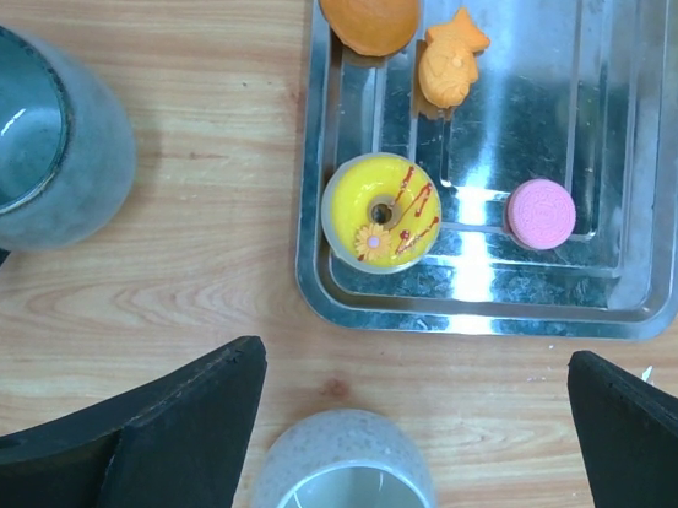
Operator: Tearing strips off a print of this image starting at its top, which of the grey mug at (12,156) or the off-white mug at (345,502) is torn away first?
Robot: the grey mug
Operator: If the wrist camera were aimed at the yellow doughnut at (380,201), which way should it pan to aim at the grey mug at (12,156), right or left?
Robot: left
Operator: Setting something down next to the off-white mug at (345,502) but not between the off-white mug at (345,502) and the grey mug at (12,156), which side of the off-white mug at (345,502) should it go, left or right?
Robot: right
